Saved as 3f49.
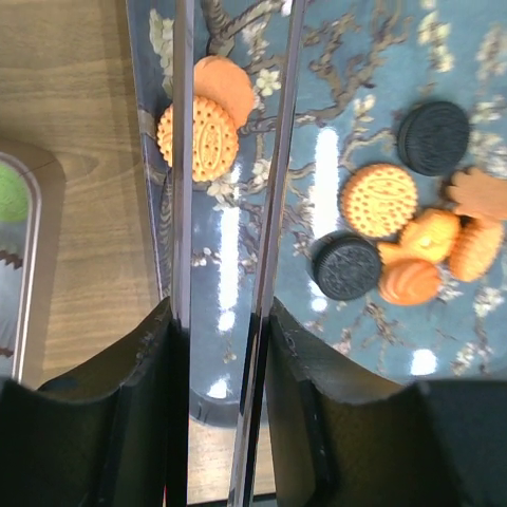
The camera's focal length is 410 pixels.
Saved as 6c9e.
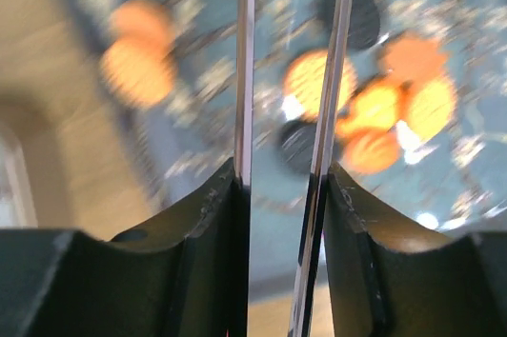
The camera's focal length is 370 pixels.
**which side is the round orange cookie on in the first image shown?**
right

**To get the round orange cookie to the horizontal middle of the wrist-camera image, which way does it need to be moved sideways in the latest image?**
right

